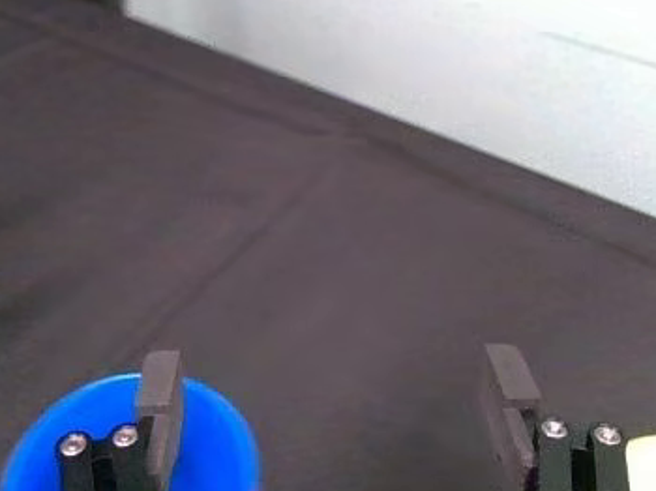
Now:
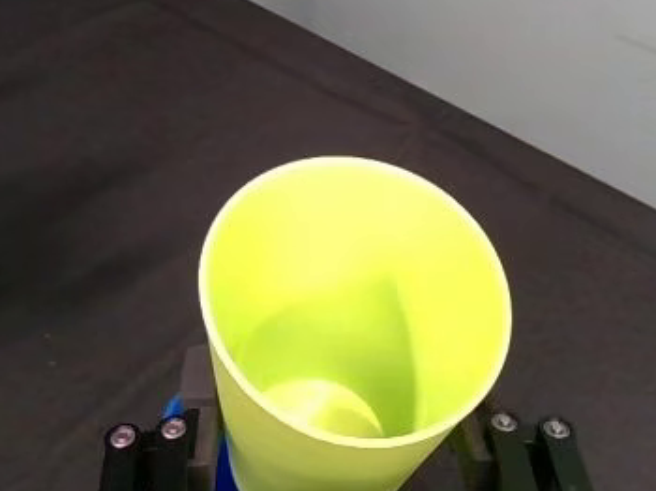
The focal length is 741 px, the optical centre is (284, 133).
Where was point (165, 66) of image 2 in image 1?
[70, 99]
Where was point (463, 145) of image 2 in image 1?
[387, 147]
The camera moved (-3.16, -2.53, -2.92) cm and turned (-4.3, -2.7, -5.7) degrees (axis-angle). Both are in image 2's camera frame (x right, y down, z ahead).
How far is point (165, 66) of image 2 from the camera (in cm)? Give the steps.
Match in image 1: (70, 99)
Lens distortion: small
With the camera's turn undone = (70, 99) rotated by (4.3, 2.7, 5.7) degrees = (113, 24)
Parallax in x = 113 − 165 = -52 px
Pixels from centre = 113 − 284 = -171 px
Depth = (focal length × move right − pixels from centre × move ahead) ÷ parallax = (741 × (-3.16) − (-171) × (-2.92)) ÷ (-52) = (-2341.56 − 499.32) ÷ (-52) = -2840.88 ÷ (-52) = 54.6 cm
